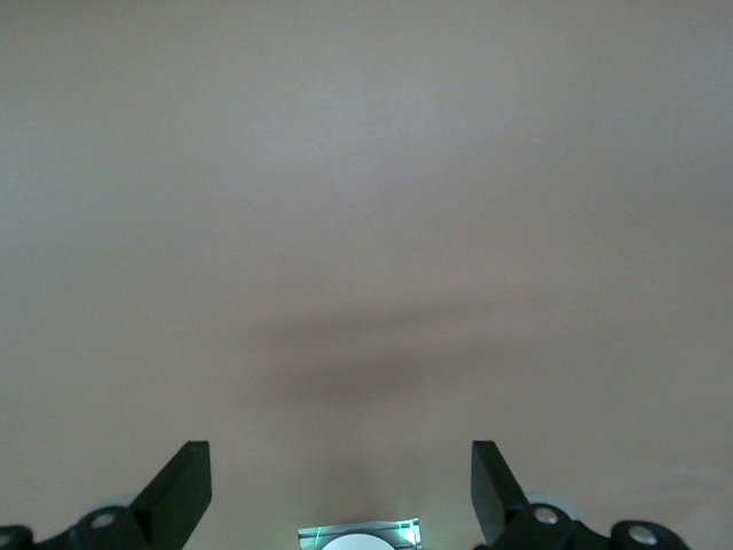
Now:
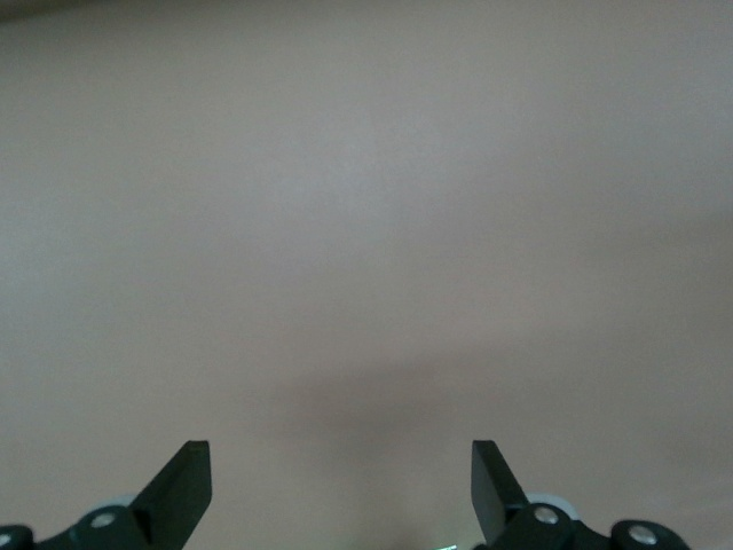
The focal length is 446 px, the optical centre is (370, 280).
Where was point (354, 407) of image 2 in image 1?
[327, 382]
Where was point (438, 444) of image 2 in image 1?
[408, 422]
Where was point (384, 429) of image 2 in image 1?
[355, 405]
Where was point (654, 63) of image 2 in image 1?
[669, 47]
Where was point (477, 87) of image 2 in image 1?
[478, 59]
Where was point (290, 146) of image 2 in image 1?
[274, 108]
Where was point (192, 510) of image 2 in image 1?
on the gripper
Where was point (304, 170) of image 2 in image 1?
[288, 135]
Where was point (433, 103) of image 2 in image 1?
[430, 73]
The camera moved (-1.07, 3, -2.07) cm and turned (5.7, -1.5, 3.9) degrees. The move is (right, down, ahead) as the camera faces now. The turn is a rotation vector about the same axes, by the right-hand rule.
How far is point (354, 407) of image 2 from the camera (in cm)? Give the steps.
Same point in image 1: (327, 382)
Lens distortion: small
Corrected for the turn = (327, 382) rotated by (-5.7, 1.5, -3.9) degrees = (346, 432)
Shift in y = 432 − 407 = 25 px
Pixels from centre = 432 − 280 = 152 px
Depth = (focal length × move down − pixels from centre × move ahead) ÷ shift = (446 × 3 − 152 × (-2.07)) ÷ 25 = (1338 − (-314.64)) ÷ 25 = 1652.64 ÷ 25 = 66.1 cm
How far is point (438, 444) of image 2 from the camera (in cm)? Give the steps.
Same point in image 1: (408, 422)
Lens distortion: small
Corrected for the turn = (408, 422) rotated by (-5.7, 1.5, -3.9) degrees = (433, 470)
Shift in y = 470 − 444 = 26 px
Pixels from centre = 470 − 280 = 190 px
Depth = (focal length × move down − pixels from centre × move ahead) ÷ shift = (446 × 3 − 190 × (-2.07)) ÷ 26 = (1338 − (-393.3)) ÷ 26 = 1731.3 ÷ 26 = 66.6 cm
